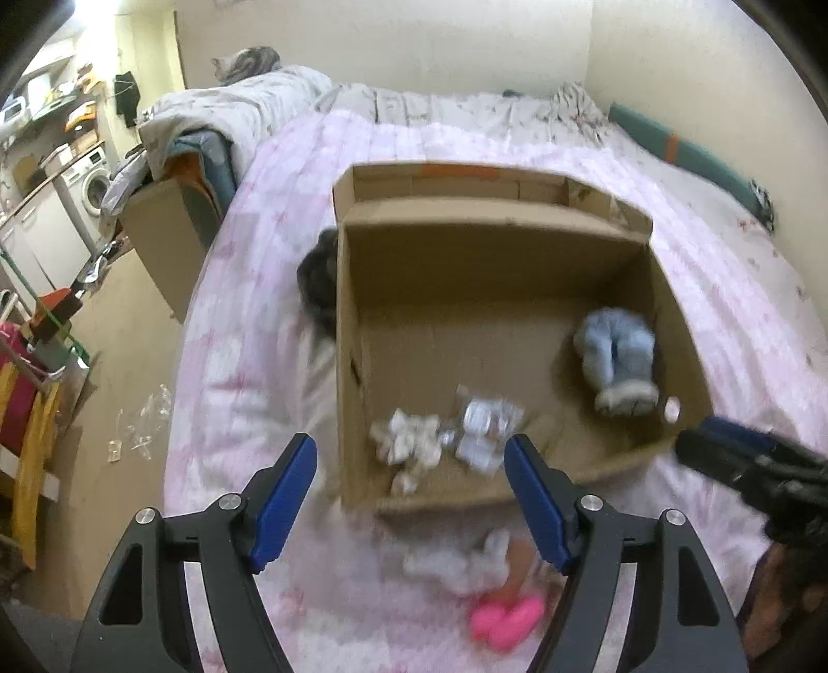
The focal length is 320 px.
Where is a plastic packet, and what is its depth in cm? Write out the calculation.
Location: (487, 421)
Endpoints: (464, 461), (492, 398)
Span in the image = sqrt((492 - 464)^2 + (461 - 398)^2) = 69 px
True span ≈ 5.7 cm
Depth = focal length * true span / span in the image = 320 * 5.7 / 69 = 26.4 cm
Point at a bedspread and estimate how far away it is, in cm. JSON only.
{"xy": [257, 379], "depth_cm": 27.5}
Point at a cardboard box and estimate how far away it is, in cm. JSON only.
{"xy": [470, 279], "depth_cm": 27.6}
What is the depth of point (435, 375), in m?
0.276
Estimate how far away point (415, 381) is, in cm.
27.2
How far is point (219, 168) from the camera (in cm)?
35.5
